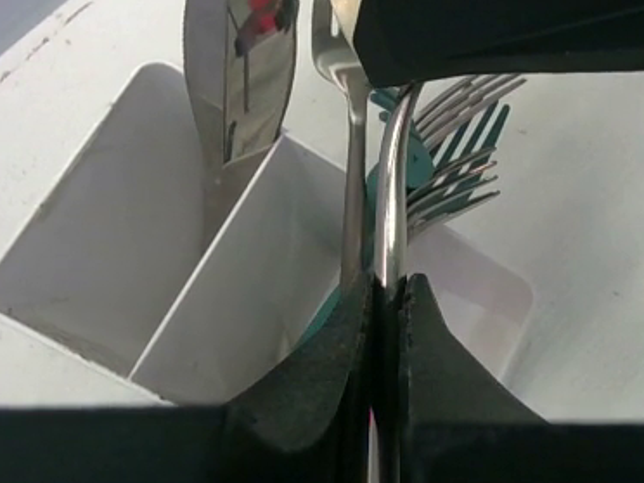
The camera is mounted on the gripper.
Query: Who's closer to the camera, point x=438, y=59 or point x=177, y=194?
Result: point x=438, y=59
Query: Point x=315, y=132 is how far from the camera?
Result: 365mm
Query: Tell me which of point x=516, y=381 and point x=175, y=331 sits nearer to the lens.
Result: point x=175, y=331
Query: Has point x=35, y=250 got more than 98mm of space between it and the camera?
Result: yes
